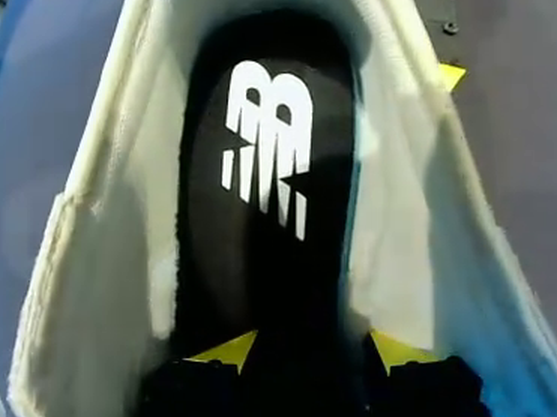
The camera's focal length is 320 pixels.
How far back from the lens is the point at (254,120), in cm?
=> 10.4 cm
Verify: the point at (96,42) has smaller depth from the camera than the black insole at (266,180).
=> nope
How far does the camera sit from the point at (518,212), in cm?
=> 11.6 cm
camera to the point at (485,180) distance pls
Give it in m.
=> 0.121 m
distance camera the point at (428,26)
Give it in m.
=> 0.092 m
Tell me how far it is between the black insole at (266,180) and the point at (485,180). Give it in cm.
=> 9.8 cm
